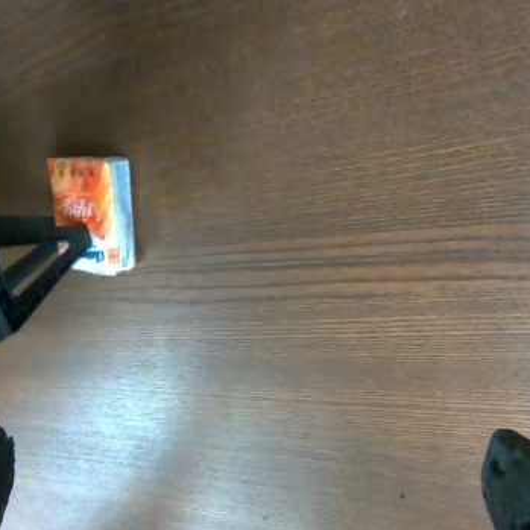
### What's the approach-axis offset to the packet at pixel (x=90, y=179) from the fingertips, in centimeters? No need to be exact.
Approx. 24 cm.

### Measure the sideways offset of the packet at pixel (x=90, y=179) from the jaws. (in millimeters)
It comes to 103 mm to the left.

